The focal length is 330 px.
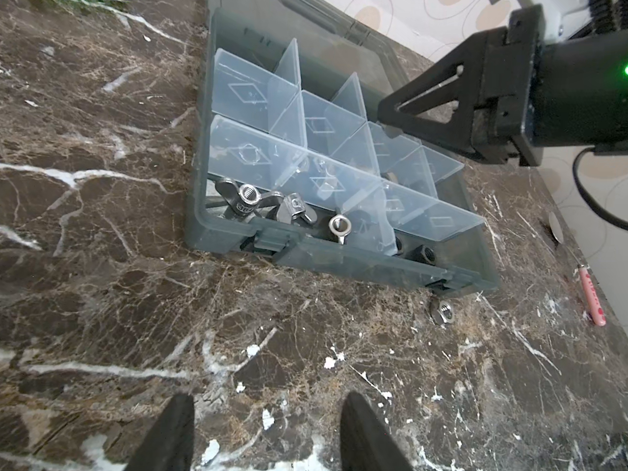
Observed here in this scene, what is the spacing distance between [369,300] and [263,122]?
0.178 meters

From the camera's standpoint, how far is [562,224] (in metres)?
0.669

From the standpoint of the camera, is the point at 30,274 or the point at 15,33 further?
the point at 15,33

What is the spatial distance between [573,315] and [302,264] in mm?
473

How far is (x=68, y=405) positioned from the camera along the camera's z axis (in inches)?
5.93

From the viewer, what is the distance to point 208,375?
7.77 inches

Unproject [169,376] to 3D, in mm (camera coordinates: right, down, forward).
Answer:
(-85, 76, 184)

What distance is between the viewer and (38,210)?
0.173 meters

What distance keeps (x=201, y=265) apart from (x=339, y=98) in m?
0.227

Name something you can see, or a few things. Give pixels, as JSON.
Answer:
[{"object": "black nut", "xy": [423, 254]}]

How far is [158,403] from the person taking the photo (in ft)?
0.575

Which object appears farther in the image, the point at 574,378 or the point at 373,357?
the point at 574,378

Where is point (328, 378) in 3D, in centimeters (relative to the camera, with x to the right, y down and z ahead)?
(0.9, 9.7, 24.8)

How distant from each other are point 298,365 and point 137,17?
1.023 ft

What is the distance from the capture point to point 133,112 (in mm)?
236

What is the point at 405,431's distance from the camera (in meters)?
0.270

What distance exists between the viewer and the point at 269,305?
241mm

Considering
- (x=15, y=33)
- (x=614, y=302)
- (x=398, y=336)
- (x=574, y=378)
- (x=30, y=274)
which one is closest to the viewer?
(x=30, y=274)
